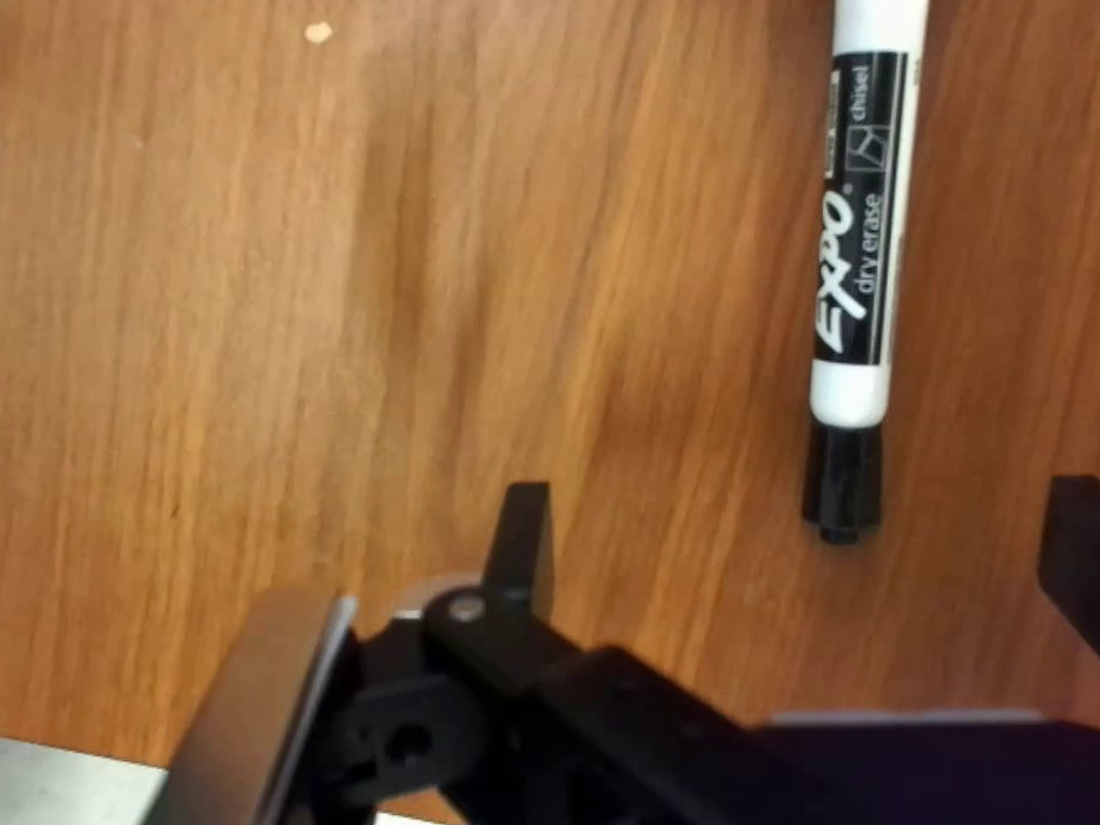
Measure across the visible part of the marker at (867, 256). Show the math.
Physical span ≈ 1.8 cm
Opposite edges: (818, 252), (902, 260)
Span in pixels = √((902 - 818)² + (260 - 252)²) = 84 px
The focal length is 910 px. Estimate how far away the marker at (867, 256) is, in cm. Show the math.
Distance from the camera = focal length × physical span / span in pixels = 910 × 1.8 / 84 = 19.5 cm
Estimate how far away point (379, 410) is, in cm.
21.2
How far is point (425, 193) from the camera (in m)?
0.202
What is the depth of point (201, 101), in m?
0.200
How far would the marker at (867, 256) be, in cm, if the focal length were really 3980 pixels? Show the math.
Distance from the camera = focal length × physical span / span in pixels = 3980 × 1.8 / 84 = 85.3 cm
